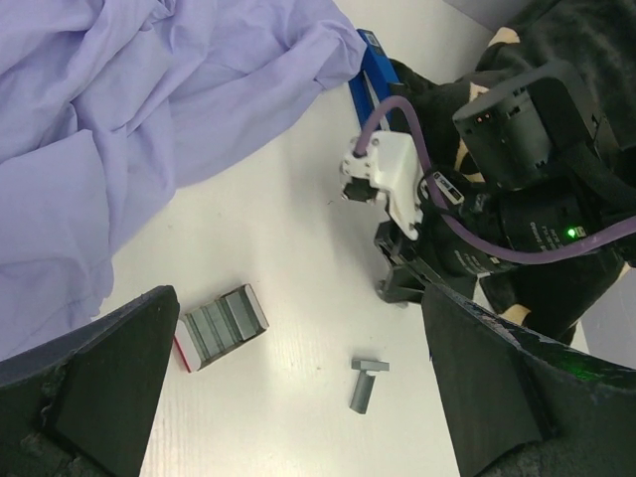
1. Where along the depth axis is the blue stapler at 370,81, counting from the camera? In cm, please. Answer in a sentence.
Measured from the camera, the blue stapler at 370,81 is 48 centimetres away.
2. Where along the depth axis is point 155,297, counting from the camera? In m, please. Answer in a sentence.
From where the picture was taken, point 155,297 is about 0.13 metres away.
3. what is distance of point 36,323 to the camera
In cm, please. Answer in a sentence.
Seen from the camera, point 36,323 lies at a depth of 20 centimetres.
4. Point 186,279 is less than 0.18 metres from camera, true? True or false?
False.
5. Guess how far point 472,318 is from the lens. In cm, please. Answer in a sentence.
Point 472,318 is at a depth of 11 centimetres.
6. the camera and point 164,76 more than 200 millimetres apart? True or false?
True.
